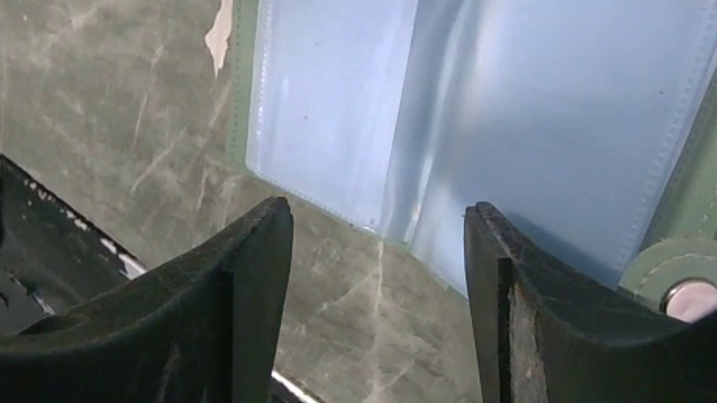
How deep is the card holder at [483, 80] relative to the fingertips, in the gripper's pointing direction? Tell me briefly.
Around 1.3 inches forward.
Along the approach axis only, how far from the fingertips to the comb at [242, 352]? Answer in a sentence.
I don't see a comb.
